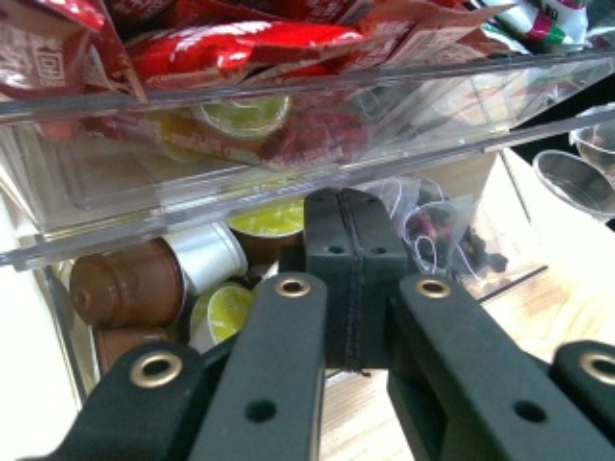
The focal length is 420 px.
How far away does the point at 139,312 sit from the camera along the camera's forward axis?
0.590 feet

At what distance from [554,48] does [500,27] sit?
0.92 inches

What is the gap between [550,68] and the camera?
0.152 m

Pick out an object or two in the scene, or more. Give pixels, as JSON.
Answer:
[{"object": "small clear cup", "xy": [610, 145]}]

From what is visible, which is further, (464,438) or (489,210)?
(489,210)

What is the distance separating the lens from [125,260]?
18.2 cm

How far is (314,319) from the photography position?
68 millimetres

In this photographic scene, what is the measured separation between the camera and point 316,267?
0.088 metres

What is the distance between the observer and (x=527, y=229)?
268 millimetres

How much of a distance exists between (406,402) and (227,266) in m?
0.144

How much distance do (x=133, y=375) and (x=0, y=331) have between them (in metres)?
0.242

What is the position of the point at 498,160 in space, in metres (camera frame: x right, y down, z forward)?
(0.134, -0.049, 0.290)

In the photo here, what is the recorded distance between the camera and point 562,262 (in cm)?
37.7

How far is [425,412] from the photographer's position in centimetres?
7.2

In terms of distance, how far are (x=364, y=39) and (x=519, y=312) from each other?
1.058 feet

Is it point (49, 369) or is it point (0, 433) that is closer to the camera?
point (0, 433)

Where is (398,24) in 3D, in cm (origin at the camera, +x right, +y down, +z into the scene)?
(1.6, -3.6, 7.2)
